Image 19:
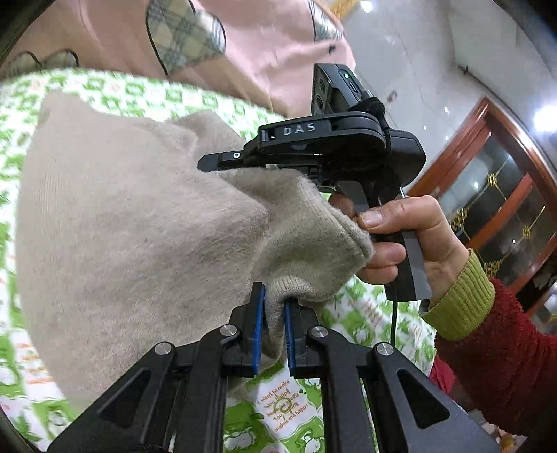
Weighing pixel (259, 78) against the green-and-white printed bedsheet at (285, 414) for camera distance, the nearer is the green-and-white printed bedsheet at (285, 414).
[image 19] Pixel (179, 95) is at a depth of thirty-two centimetres.
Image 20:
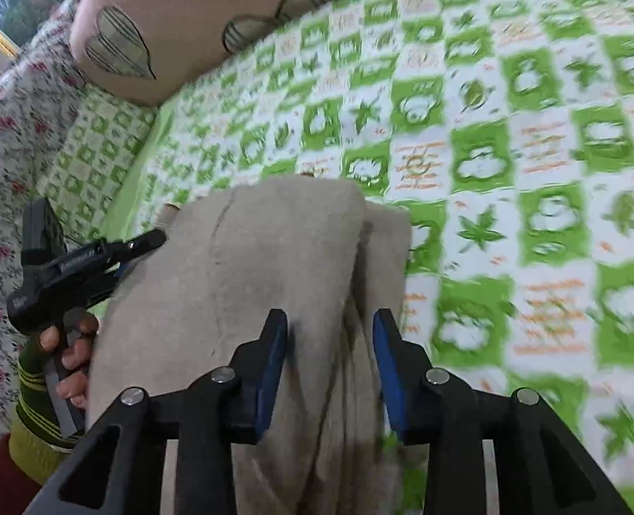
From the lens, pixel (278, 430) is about eleven centimetres away.
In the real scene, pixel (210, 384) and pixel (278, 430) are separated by five centimetres, point to point.
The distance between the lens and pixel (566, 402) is eight centimetres.
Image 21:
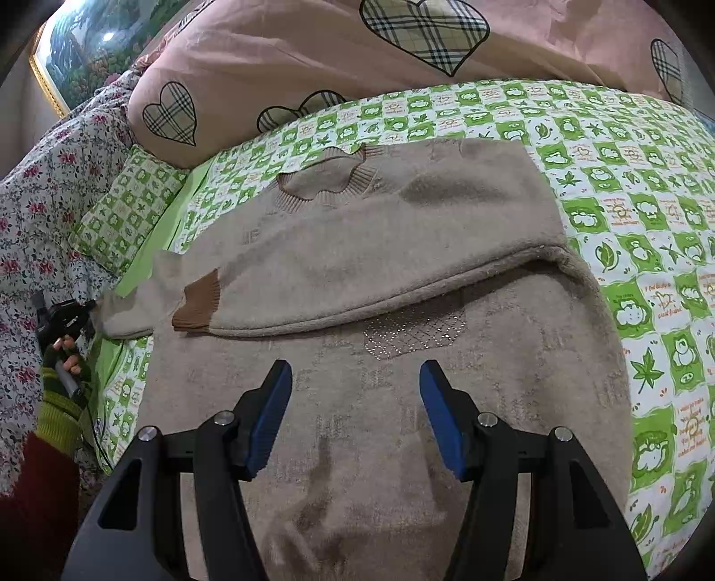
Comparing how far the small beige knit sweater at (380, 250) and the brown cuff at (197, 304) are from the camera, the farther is the brown cuff.
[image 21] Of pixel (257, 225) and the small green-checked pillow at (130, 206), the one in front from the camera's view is pixel (257, 225).
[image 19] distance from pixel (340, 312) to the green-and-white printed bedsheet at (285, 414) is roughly twelve centimetres
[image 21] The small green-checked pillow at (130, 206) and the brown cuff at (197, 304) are fifty-one centimetres apart.
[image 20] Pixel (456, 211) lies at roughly sixteen centimetres from the camera.
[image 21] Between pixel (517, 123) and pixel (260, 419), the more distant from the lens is pixel (517, 123).
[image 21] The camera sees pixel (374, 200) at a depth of twenty-eight centimetres.
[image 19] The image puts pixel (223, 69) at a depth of thirty-six centimetres.
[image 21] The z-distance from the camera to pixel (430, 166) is twenty-seven centimetres.
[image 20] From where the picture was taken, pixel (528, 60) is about thirteen centimetres away.
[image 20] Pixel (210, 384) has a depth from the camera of eight centimetres.
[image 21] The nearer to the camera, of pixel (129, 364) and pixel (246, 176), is pixel (129, 364).
